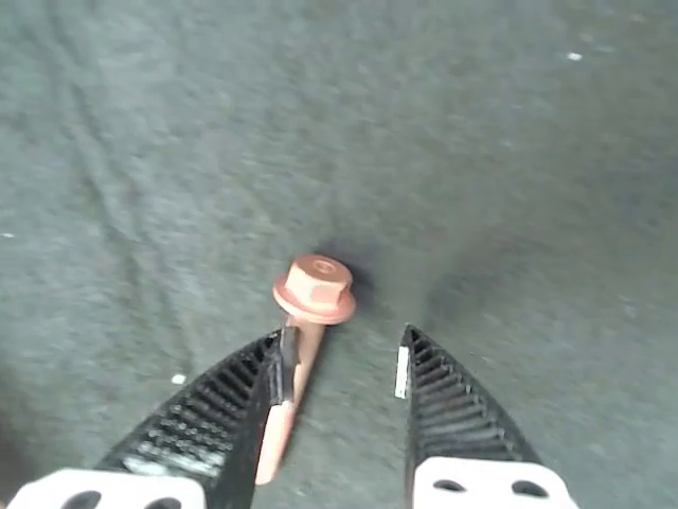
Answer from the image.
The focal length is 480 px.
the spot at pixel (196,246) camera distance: 14.2 centimetres
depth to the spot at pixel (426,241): 13.9 centimetres
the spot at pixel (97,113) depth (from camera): 12.8 centimetres
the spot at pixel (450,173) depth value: 13.1 centimetres
